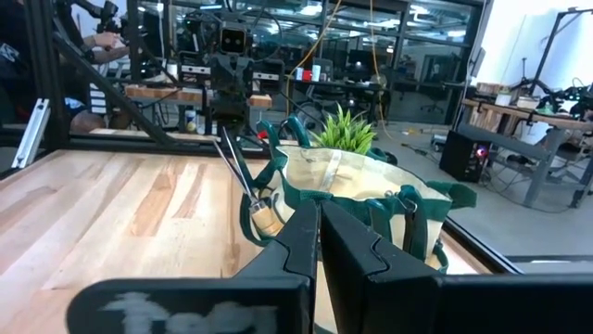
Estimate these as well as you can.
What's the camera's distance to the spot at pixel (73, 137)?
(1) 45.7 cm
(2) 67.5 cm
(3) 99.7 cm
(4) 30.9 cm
2
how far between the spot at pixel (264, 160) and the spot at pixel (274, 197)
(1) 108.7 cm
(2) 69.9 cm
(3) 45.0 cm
3
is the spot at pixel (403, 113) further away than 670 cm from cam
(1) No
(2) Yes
1
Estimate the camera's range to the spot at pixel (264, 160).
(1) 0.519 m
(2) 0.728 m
2
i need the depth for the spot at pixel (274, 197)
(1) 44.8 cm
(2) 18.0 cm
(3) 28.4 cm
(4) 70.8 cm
3
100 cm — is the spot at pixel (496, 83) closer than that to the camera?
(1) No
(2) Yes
1
